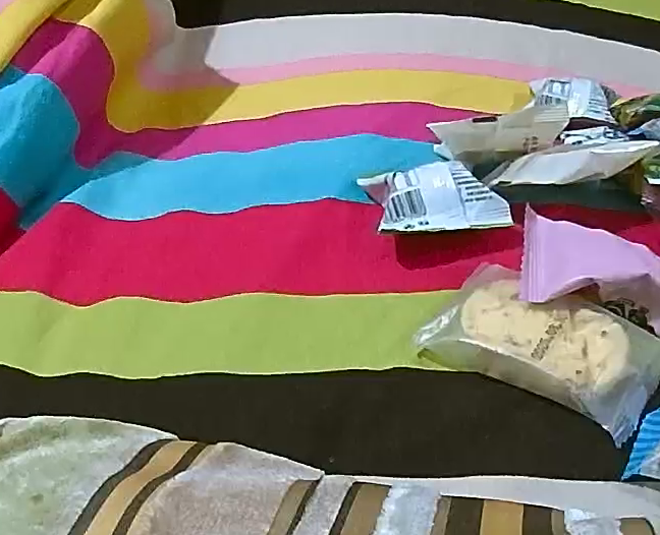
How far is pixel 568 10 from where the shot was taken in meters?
0.46

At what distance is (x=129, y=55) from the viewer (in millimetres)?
397

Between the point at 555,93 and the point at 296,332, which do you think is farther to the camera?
the point at 555,93

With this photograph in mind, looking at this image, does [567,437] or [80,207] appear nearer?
[567,437]

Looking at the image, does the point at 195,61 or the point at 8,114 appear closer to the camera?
the point at 8,114

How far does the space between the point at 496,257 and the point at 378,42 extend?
0.797ft

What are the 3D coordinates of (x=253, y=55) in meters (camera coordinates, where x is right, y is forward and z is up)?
(-0.058, 0.435, 0.155)

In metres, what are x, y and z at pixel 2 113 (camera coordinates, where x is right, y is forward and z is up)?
(-0.194, 0.335, 0.104)

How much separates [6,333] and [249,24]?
30.2 centimetres

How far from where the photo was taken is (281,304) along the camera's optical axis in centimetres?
24.4

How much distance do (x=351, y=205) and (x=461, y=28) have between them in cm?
23.0

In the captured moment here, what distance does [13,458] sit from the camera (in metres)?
0.14

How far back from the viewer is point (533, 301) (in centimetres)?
20.8

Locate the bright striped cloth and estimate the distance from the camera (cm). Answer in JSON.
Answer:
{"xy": [252, 316], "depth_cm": 24.1}

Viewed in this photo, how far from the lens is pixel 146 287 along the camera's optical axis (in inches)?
10.46

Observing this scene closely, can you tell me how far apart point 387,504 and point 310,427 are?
0.251 feet

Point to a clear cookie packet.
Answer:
[552, 349]

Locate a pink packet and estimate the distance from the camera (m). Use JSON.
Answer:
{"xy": [596, 266], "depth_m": 0.207}

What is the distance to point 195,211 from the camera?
302 mm

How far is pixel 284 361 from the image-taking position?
0.22 metres
